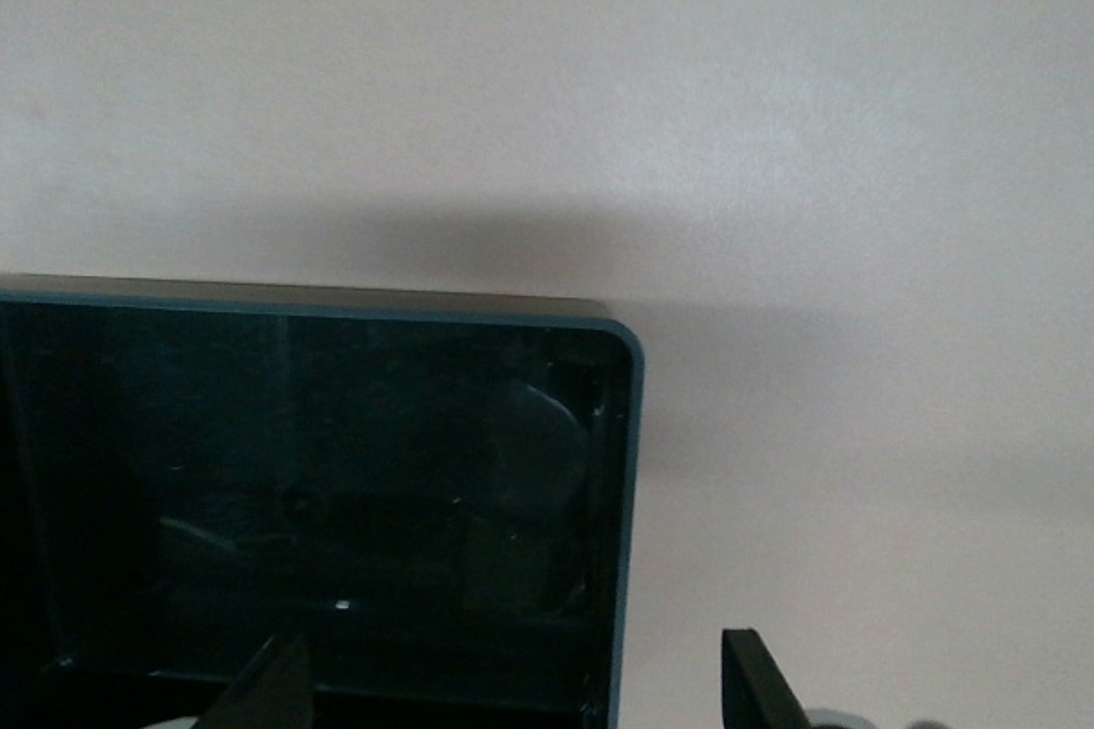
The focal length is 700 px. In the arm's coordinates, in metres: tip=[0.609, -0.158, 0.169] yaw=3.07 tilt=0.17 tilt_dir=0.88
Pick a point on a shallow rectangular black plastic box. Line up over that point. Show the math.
Shallow rectangular black plastic box: at (387, 475)
Where the gripper would land: (571, 419)
Gap right in the picture ≈ -0.094 m
Gap up in the picture ≈ -0.031 m
Picture right, in the arm's axes = (cos(yaw), sin(yaw)) = (cos(3.07), sin(3.07)) = (-0.997, 0.072)
Picture up, in the arm's axes = (-sin(yaw), cos(yaw)) = (-0.072, -0.997)
Move = gap right × picture right + gap up × picture up = -0.094 × (-0.997, 0.072) + (-0.031) × (-0.072, -0.997) = (0.096, 0.024) m
Target = tip + move = (0.609, -0.158) + (0.096, 0.024) = (0.705, -0.134) m
Length of the move = √(0.096² + 0.024²) = 0.099 m
Lined up already (within 0.02 m)? 0.099 ≥ 0.02, so no
